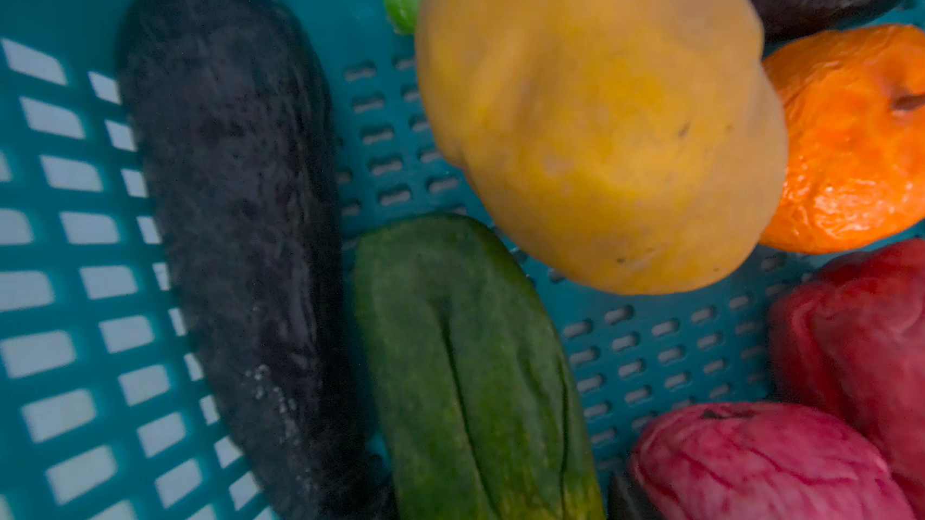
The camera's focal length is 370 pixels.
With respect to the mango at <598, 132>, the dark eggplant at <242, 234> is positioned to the left in the frame.
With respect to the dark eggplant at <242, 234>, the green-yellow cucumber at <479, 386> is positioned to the right in the frame.
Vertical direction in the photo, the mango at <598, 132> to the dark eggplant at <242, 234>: down.
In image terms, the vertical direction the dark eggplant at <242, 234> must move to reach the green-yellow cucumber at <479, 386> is down.
